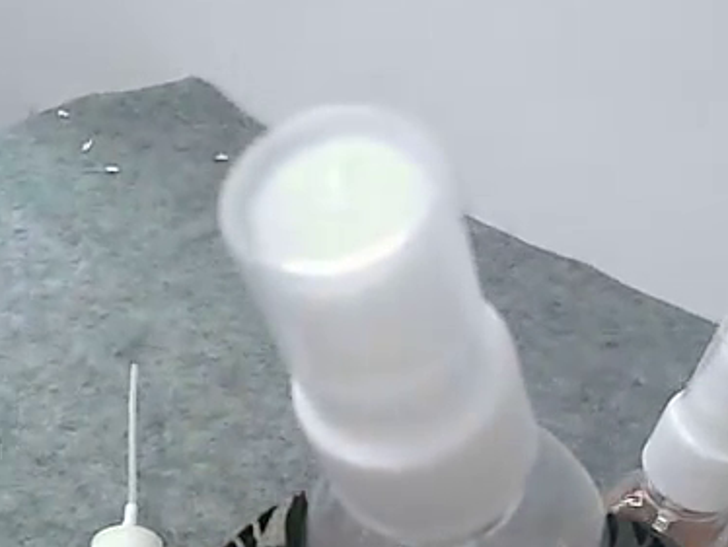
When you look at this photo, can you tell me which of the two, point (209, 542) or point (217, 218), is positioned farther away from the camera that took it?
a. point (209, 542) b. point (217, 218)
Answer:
b
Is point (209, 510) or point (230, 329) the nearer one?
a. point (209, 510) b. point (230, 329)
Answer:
a
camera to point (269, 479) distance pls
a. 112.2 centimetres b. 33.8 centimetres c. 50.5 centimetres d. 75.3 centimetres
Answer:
b
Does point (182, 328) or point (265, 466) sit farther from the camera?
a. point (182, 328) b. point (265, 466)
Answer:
a
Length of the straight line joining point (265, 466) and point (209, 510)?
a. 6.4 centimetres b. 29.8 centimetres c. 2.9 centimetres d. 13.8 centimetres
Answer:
c
